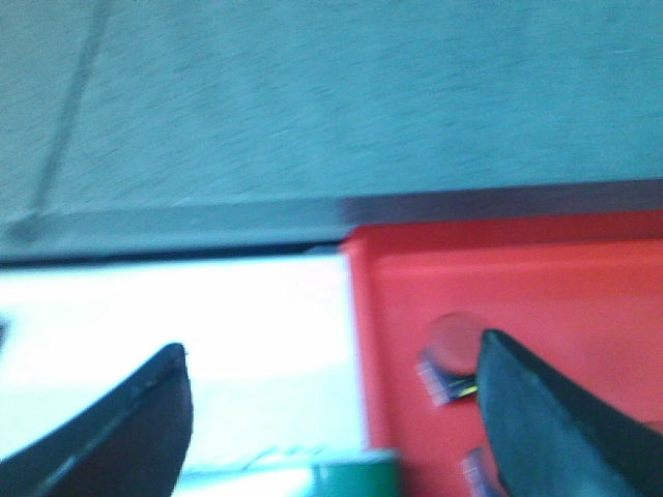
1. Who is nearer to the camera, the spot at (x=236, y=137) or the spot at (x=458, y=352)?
It looks like the spot at (x=458, y=352) is nearer.
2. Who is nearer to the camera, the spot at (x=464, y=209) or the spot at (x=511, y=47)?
It looks like the spot at (x=464, y=209) is nearer.
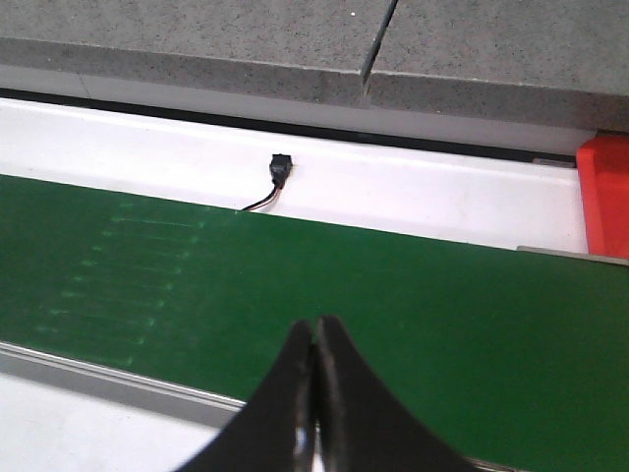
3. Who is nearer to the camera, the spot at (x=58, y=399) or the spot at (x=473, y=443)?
It looks like the spot at (x=473, y=443) is nearer.
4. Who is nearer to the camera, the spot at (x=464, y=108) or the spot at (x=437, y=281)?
It looks like the spot at (x=437, y=281) is nearer.
